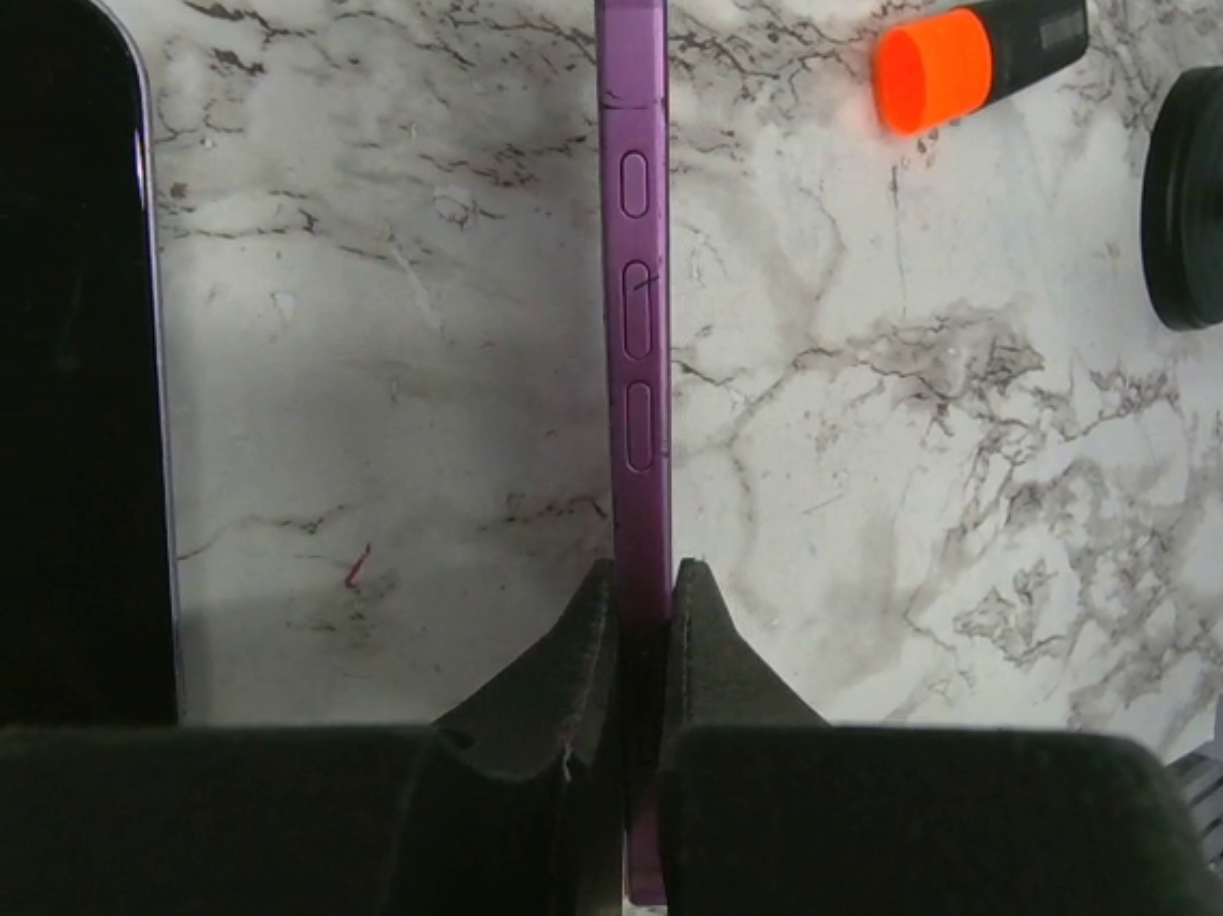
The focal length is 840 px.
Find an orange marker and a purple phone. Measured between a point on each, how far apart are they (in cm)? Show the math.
Orange marker: pixel (940, 65), depth ≈ 21.4 cm
Purple phone: pixel (627, 215), depth ≈ 9.6 cm
Difference in the image plane ≈ 10.3 cm
Depth difference = 21.4 - 9.6 = 11.8 cm
Distance = √(difference in the image plane² + depth difference²) = √(10.3² + 11.8²) = 15.7 cm
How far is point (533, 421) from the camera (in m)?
0.17
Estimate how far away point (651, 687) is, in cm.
8.8
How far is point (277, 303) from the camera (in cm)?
13.3
